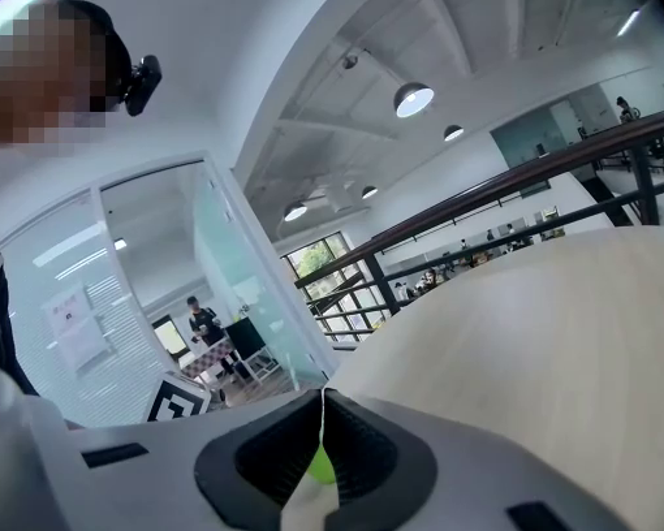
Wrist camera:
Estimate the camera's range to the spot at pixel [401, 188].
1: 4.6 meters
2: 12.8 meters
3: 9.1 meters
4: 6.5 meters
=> 4
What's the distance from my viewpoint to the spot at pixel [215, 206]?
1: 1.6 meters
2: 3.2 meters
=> 1
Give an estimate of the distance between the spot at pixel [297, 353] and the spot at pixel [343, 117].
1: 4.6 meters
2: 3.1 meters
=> 1
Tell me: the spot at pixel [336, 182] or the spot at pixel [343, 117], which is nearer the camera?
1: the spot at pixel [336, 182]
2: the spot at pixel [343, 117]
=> 2
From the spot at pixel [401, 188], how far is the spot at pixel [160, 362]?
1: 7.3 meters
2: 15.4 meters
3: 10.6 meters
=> 1
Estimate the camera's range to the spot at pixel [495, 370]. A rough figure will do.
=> 0.2 meters
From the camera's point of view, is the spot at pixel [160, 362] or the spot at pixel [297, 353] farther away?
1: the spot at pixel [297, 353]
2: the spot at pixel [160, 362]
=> 1
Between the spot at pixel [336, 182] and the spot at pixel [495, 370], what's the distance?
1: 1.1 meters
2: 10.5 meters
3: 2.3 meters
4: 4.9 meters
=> 4
